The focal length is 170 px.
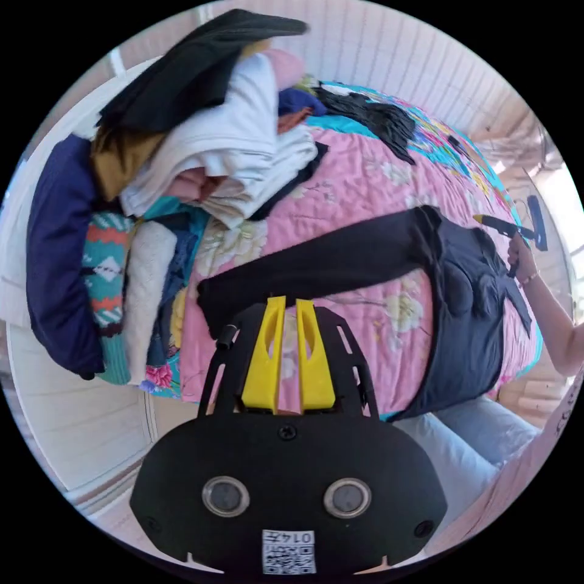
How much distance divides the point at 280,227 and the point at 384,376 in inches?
17.62

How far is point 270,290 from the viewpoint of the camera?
0.379 metres

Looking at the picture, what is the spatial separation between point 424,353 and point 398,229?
33.3 centimetres

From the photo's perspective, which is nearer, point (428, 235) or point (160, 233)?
point (160, 233)

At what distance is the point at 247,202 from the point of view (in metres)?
0.373

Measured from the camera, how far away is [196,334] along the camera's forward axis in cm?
38.1

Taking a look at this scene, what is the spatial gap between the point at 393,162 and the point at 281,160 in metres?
0.412

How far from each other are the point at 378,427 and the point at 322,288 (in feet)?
1.115

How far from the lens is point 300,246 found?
0.400 metres

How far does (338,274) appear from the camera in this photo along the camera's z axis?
14.82 inches

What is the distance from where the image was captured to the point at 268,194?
39.0cm

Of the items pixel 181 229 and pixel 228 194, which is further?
pixel 181 229

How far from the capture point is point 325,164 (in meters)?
0.428

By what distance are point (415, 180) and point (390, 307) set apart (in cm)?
47.1

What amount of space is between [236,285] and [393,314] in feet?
1.230

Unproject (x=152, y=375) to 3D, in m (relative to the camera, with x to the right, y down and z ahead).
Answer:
(-0.431, 0.238, 0.381)

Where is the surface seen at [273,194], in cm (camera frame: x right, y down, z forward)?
(-5.4, -27.2, 40.3)

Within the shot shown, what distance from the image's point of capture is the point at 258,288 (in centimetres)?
38.1

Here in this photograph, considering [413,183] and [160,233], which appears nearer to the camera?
[160,233]

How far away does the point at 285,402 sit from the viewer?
13.32 inches

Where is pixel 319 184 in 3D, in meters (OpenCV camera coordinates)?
(0.073, -0.326, 0.427)
